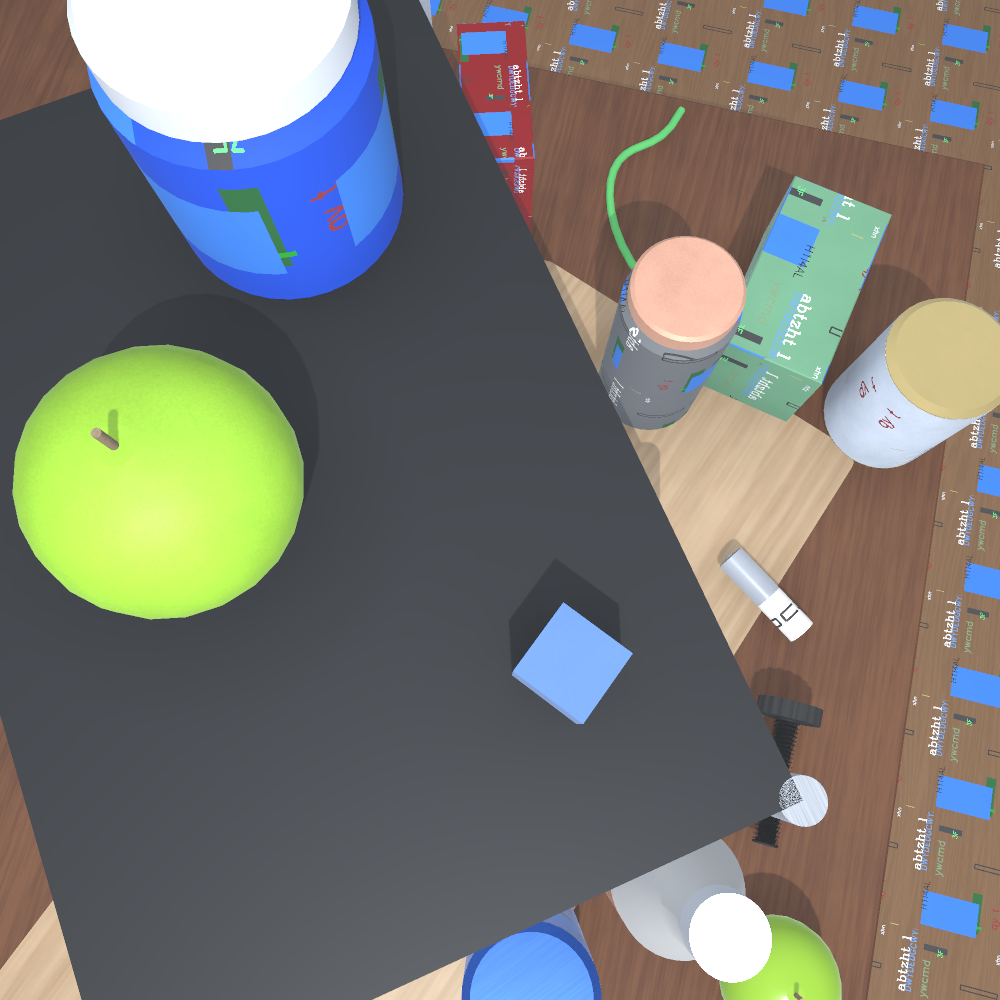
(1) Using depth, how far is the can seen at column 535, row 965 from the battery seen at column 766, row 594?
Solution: Close to 26.4 cm.
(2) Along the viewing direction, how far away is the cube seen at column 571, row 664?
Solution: About 25.5 cm from the camera.
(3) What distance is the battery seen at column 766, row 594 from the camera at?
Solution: Somewhere near 57.1 cm.
